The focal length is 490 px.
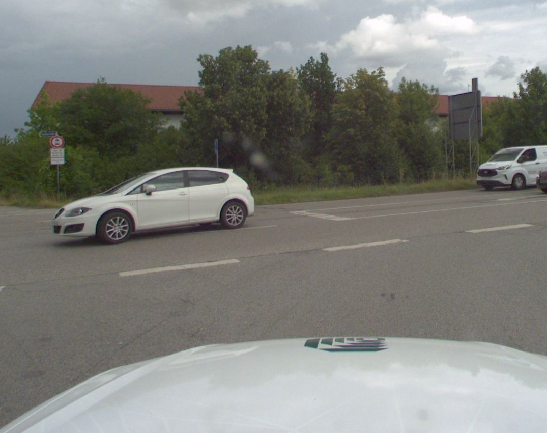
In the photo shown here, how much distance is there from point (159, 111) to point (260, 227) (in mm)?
32401

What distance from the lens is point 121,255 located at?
862 centimetres

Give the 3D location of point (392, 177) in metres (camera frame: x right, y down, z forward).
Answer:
(7.33, -2.30, 29.43)

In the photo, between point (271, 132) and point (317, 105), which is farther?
point (317, 105)

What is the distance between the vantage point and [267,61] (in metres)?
29.1

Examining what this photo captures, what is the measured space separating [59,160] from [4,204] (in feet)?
12.2

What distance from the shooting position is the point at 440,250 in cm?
735

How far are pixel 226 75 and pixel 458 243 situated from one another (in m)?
22.0

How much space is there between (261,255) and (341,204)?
33.0 ft

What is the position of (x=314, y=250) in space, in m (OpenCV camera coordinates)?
(0.68, 0.52, 7.90)

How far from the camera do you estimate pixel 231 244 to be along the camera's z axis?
9.04 m

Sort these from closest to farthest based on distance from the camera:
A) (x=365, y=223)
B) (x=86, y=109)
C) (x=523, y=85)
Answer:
(x=365, y=223) → (x=86, y=109) → (x=523, y=85)

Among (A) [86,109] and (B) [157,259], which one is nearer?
(B) [157,259]

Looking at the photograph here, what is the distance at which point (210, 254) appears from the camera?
8.09 metres

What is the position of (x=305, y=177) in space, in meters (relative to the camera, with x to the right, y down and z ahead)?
(2.07, -2.43, 30.84)

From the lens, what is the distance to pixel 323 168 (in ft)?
101

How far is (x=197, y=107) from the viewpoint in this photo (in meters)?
29.2

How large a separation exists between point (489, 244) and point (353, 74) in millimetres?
24468

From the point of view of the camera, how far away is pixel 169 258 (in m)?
8.08

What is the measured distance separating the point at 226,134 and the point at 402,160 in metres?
11.1

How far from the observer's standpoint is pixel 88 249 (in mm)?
9600

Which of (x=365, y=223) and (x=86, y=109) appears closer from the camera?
(x=365, y=223)

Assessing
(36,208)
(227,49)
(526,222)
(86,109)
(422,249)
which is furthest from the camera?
(86,109)
